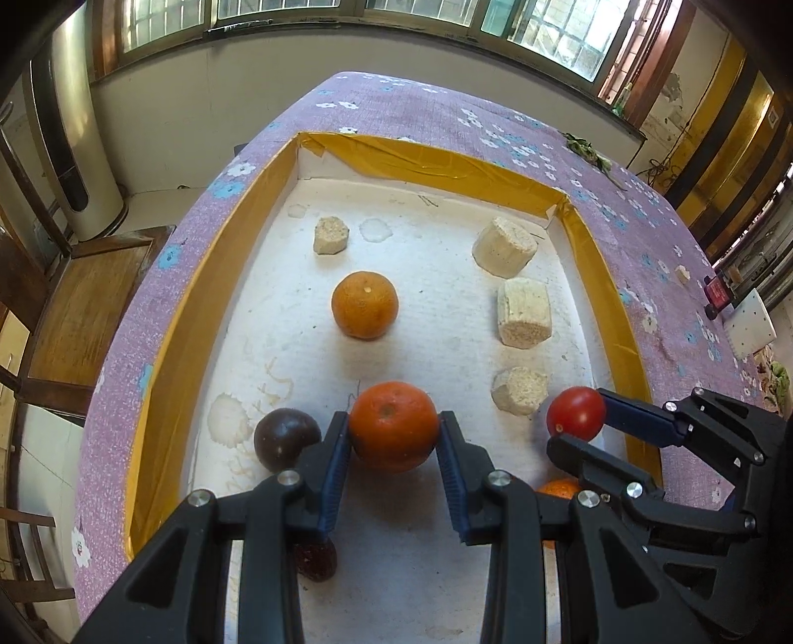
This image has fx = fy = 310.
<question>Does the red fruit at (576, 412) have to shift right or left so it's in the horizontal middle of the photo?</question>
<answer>left</answer>
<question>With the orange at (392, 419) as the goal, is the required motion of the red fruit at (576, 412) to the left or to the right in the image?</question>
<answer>left</answer>
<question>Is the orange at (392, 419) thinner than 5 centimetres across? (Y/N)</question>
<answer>Y</answer>
